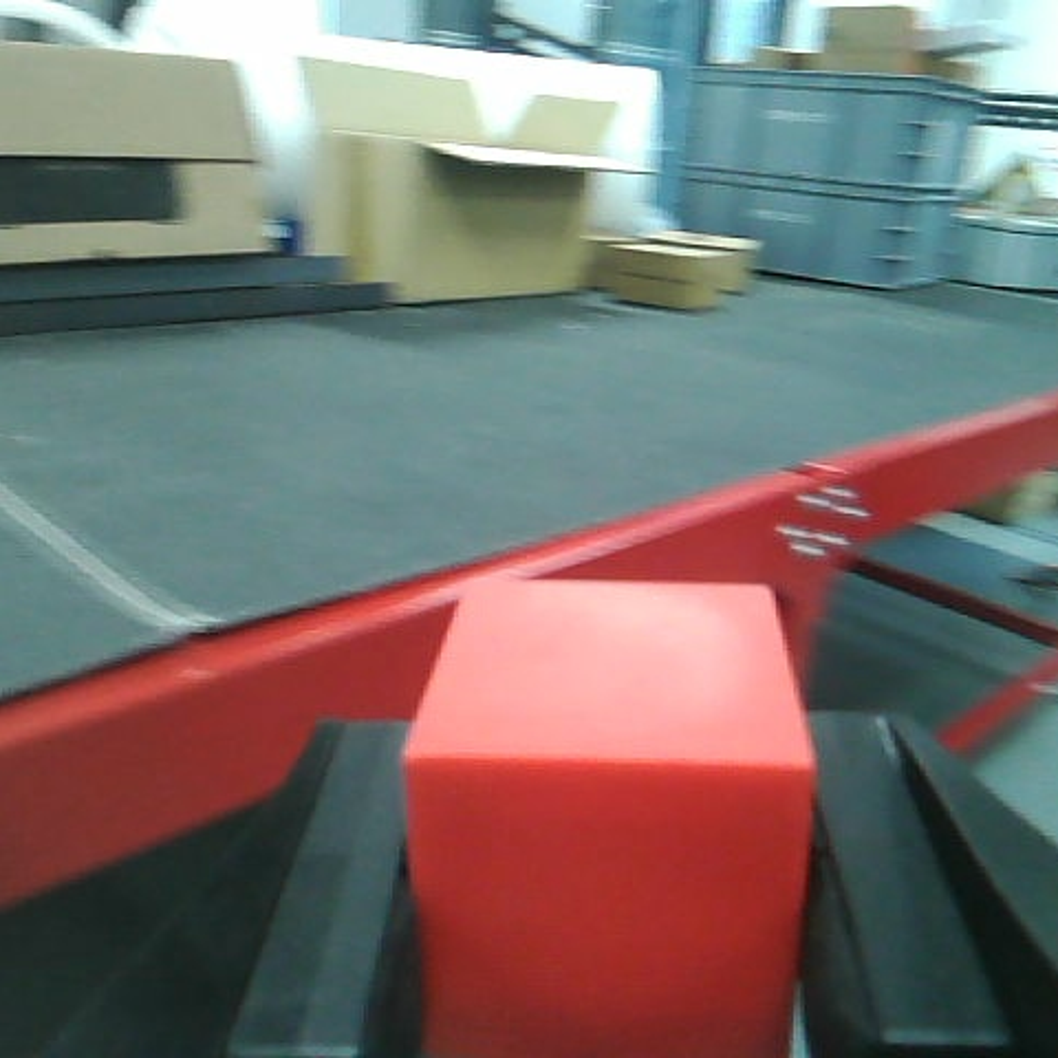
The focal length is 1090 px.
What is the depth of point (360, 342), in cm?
126.9
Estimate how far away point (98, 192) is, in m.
1.320
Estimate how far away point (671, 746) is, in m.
0.091
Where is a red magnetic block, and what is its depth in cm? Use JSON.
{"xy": [609, 754], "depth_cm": 8.9}
